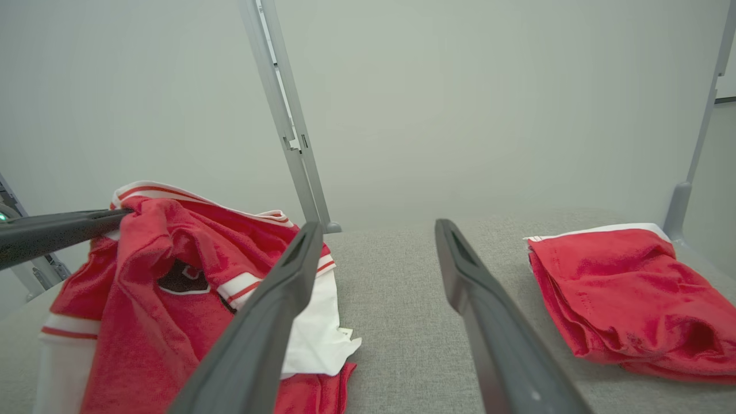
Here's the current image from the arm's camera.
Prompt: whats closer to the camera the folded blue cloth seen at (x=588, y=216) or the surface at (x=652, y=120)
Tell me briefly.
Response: I can't see the folded blue cloth here.

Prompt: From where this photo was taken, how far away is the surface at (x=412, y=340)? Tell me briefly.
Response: About 267 mm from the camera.

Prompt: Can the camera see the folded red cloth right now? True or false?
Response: true

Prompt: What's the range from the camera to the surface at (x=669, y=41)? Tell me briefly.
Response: Close to 581 mm.

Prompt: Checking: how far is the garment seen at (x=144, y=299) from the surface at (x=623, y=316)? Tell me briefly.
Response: 314 mm

